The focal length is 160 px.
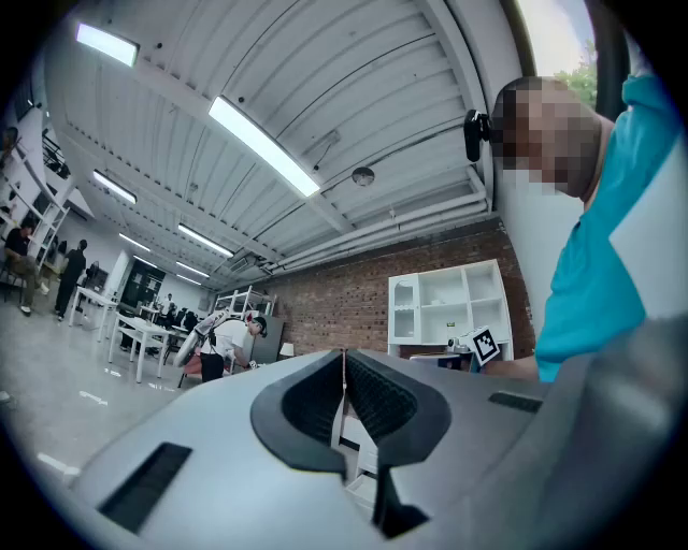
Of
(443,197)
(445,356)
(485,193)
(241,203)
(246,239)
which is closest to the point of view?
(445,356)

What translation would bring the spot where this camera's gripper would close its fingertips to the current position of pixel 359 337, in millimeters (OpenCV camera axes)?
(182, 738, 1794)

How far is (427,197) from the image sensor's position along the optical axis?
1768 millimetres

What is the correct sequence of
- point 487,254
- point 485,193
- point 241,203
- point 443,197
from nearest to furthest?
1. point 485,193
2. point 487,254
3. point 443,197
4. point 241,203

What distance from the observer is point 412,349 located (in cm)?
141.8

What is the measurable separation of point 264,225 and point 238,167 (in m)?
1.137

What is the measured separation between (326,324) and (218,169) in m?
2.570

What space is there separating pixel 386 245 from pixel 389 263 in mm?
306

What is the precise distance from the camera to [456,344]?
0.280 meters

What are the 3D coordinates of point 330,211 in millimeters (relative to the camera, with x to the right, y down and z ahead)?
(-175, -810, 2036)

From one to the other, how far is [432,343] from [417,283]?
0.560 metres

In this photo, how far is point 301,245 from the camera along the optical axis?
121.90 inches

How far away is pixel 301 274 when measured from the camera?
10.324 ft

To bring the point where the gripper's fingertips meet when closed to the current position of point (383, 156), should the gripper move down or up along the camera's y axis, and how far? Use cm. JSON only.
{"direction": "up", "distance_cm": 122.6}

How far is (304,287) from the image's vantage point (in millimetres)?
2921

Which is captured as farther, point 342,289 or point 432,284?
point 342,289

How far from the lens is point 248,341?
232.1 centimetres

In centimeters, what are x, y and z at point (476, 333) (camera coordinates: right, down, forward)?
(25.1, 11.5, 24.8)

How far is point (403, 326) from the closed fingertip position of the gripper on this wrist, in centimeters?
150.2

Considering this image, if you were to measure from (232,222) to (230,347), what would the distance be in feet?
7.161

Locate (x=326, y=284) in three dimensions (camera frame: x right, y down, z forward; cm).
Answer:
(-28.8, 17.8, 261.9)

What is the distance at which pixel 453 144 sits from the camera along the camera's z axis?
1.127 metres

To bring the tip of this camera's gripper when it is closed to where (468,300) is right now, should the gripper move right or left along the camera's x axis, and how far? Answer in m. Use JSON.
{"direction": "right", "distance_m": 1.031}

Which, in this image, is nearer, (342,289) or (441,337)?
(441,337)

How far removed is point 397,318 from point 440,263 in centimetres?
81.5

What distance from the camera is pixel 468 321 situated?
115.8 centimetres

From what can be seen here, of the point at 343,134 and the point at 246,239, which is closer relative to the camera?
the point at 343,134
